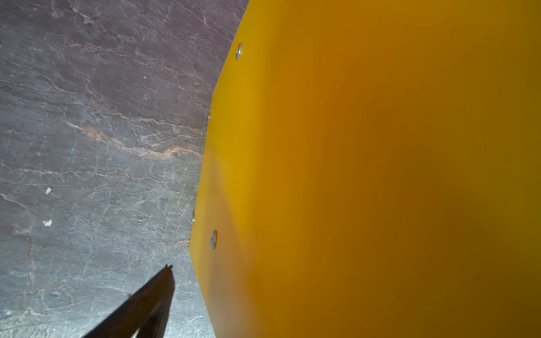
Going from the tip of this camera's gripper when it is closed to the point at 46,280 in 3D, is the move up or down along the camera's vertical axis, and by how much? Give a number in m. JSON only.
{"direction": "down", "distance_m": 0.049}

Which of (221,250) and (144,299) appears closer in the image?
(144,299)

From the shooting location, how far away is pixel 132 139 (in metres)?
0.224

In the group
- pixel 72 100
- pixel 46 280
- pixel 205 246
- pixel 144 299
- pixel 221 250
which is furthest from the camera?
pixel 72 100

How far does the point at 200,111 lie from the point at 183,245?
16.4 cm

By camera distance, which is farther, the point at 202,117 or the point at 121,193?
the point at 202,117

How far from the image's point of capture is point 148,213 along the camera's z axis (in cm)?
22.2

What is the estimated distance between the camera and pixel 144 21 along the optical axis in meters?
0.245

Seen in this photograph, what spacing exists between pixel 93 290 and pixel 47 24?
0.870 feet

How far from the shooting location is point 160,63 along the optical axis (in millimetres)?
248

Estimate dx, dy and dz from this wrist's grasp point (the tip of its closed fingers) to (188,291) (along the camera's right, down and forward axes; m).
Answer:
(-0.097, 0.090, 0.137)

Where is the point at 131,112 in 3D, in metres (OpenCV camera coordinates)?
(-0.163, -0.062, 0.227)

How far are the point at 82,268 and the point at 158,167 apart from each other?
11.7cm

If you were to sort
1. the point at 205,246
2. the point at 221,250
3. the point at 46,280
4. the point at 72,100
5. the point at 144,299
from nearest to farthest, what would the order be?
the point at 144,299 < the point at 221,250 < the point at 205,246 < the point at 46,280 < the point at 72,100

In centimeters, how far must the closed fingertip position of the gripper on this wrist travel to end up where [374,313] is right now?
6.3

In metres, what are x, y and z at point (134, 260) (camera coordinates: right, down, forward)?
(-0.149, 0.096, 0.211)

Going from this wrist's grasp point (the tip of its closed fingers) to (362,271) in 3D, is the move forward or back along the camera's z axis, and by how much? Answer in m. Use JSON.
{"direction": "back", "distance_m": 0.052}

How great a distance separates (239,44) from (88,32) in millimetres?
203

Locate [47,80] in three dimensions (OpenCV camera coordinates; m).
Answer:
(-0.229, -0.084, 0.196)

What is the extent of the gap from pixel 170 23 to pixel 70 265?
0.291 metres

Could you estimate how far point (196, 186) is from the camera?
0.250 m

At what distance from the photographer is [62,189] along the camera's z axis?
0.630ft

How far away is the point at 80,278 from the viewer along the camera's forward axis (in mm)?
190

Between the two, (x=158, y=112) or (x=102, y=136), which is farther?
(x=158, y=112)

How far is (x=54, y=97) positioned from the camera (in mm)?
197

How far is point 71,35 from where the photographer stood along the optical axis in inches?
8.26

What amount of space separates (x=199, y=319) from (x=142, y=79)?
286 mm
